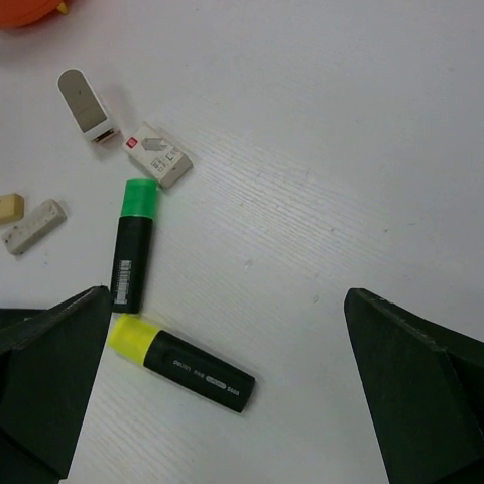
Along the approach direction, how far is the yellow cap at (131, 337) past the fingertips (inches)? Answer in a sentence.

The approach depth from the fingertips to the yellow cap at (131, 337) is about 1.8 in.

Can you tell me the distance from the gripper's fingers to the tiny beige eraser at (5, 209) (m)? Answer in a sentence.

The Euclidean distance from the gripper fingertips to the tiny beige eraser at (5, 209) is 0.272 m.

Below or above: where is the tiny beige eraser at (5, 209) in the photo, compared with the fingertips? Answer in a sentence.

In the photo, the tiny beige eraser at (5, 209) is above the fingertips.

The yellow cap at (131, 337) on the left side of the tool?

Yes.

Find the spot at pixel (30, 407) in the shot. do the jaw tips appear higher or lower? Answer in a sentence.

The jaw tips are higher in the shot.

